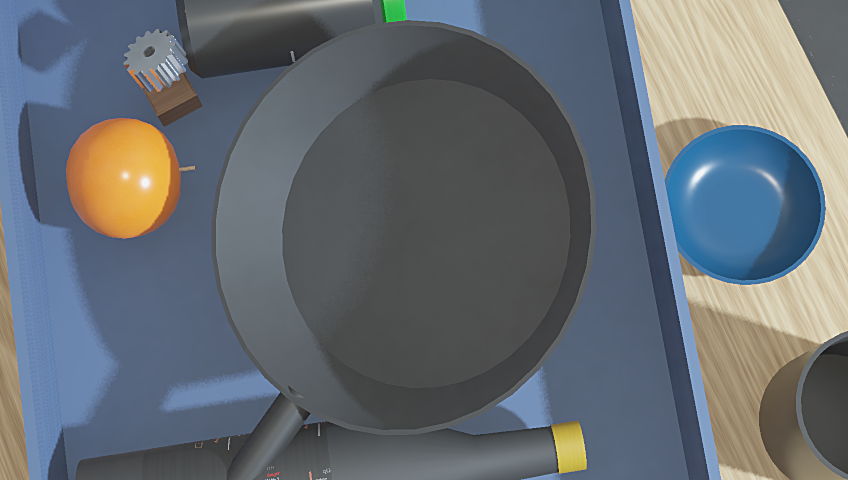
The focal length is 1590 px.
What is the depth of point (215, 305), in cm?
102.2
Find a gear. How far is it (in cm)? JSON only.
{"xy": [155, 60], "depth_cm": 97.9}
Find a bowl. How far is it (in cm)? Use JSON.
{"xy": [745, 204], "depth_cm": 103.2}
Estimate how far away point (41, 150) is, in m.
1.043
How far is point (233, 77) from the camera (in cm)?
105.2
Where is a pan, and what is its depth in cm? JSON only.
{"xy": [400, 233], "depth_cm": 95.5}
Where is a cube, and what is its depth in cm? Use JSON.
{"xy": [174, 100], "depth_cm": 101.9}
